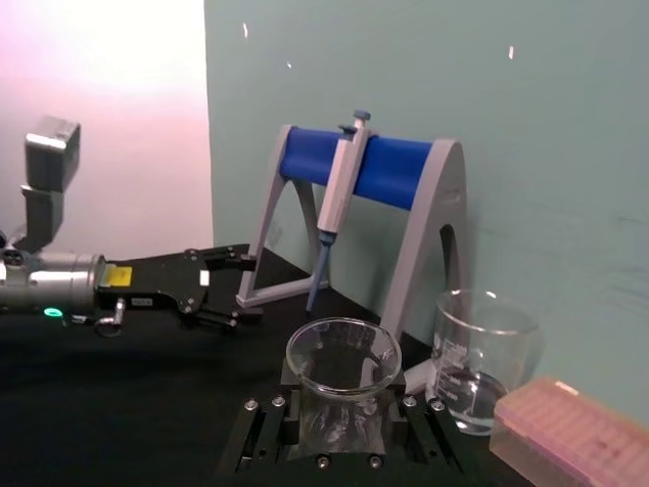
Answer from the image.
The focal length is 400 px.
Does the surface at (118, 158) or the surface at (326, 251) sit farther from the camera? The surface at (118, 158).
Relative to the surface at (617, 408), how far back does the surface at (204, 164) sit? 0.709 meters.
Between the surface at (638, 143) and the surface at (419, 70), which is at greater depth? The surface at (419, 70).
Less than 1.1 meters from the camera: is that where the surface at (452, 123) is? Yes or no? Yes.
